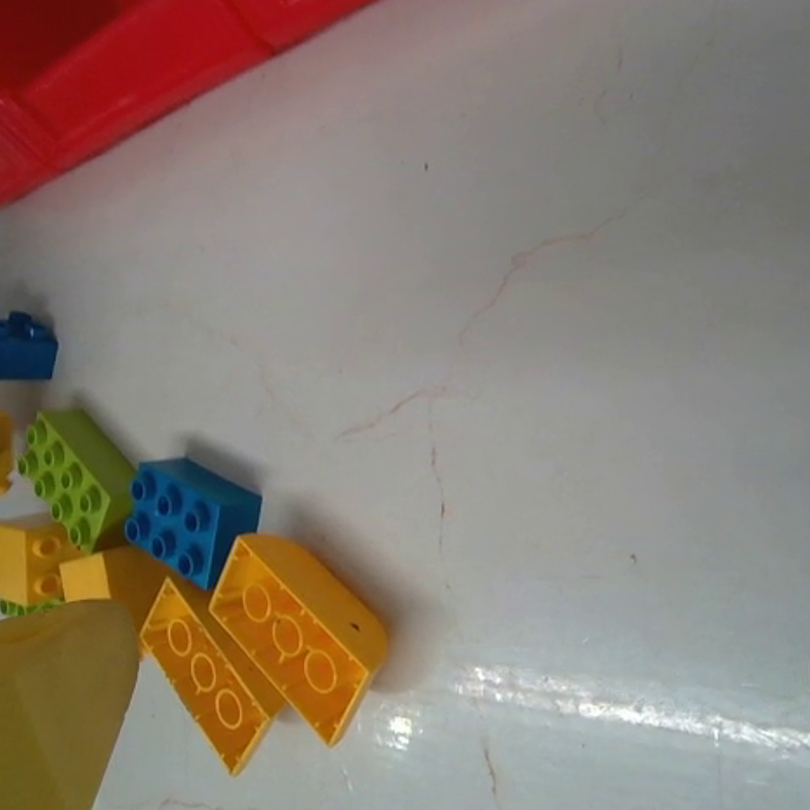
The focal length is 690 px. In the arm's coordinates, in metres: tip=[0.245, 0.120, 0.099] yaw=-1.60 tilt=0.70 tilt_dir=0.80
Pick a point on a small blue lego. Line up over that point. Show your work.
Small blue lego: at (14, 348)
Going straight down, the gripper lands at: (662, 526)
Error right in the picture ~ -0.285 m
Error up in the picture ~ 0.049 m
Picture right, in the arm's axes = (cos(yaw), sin(yaw)) = (cos(-1.60), sin(-1.60)) = (-0.029, -1.000)
Picture up, in the arm's axes = (-sin(yaw), cos(yaw)) = (1.000, -0.029)
Move = error right * picture right + error up * picture up = -0.285 * (-0.029, -1.000) + 0.049 * (1.000, -0.029) = (0.057, 0.284) m
New position = tip + move = (0.245, 0.120) + (0.057, 0.284) = (0.302, 0.404) m
Length of the move = sqrt(0.057**2 + 0.284**2) = 0.290 m
Lined up already (within 0.02 m)? 0.290 >= 0.02, so no
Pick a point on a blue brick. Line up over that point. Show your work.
Blue brick: at (188, 515)
Going straight down, the gripper lands at: (662, 526)
Error right in the picture ~ -0.156 m
Error up in the picture ~ -0.011 m
Picture right, in the arm's axes = (cos(yaw), sin(yaw)) = (cos(-1.60), sin(-1.60)) = (-0.029, -1.000)
Picture up, in the arm's axes = (-sin(yaw), cos(yaw)) = (1.000, -0.029)
Move = error right * picture right + error up * picture up = -0.156 * (-0.029, -1.000) + (-0.011) * (1.000, -0.029) = (-0.006, 0.156) m
New position = tip + move = (0.245, 0.120) + (-0.006, 0.156) = (0.239, 0.276) m
Length of the move = sqrt((-0.006)**2 + 0.156**2) = 0.156 m
Lined up already (within 0.02 m)? 0.156 >= 0.02, so no
